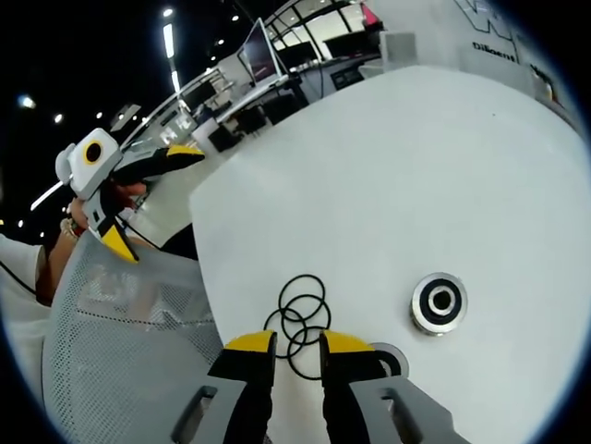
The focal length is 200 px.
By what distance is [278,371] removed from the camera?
5.08 inches

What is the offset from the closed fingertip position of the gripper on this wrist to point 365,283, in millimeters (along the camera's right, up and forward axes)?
(50, 24, 20)

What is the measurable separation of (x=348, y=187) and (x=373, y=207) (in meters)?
0.046

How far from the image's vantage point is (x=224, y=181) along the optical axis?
390 millimetres

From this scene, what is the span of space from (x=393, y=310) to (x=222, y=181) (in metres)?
0.403

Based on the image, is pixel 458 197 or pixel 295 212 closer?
pixel 458 197

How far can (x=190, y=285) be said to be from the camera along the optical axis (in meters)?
0.240

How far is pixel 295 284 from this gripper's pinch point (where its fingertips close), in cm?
5.1

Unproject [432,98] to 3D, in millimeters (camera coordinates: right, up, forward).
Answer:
(308, 314, 280)

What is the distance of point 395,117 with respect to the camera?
0.275 meters

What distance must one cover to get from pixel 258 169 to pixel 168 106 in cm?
549.5

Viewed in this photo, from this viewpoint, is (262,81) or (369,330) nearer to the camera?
(369,330)

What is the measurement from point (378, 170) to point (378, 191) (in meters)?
0.037

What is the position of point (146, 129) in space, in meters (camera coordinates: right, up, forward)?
(-3.984, 2.788, 3.387)

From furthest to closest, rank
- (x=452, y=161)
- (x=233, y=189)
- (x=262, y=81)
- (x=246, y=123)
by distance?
(x=246, y=123) → (x=262, y=81) → (x=233, y=189) → (x=452, y=161)

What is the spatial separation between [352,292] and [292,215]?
118mm

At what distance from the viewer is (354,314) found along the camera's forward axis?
0.443ft

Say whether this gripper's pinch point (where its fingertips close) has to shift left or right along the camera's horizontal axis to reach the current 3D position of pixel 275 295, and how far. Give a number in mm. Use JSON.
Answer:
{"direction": "left", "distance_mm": 25}

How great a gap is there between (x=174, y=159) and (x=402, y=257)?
25.6 centimetres

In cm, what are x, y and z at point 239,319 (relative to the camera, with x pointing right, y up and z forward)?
(-5.7, -8.2, 17.4)

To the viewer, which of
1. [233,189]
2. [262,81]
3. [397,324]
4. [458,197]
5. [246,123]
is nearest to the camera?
[397,324]

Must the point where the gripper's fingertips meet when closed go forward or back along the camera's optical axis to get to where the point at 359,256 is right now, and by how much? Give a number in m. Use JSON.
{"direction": "forward", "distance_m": 0.036}

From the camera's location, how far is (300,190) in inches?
9.91

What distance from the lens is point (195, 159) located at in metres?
0.192

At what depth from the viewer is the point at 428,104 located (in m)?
0.268

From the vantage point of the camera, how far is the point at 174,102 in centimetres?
339.4

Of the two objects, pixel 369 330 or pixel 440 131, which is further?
pixel 440 131
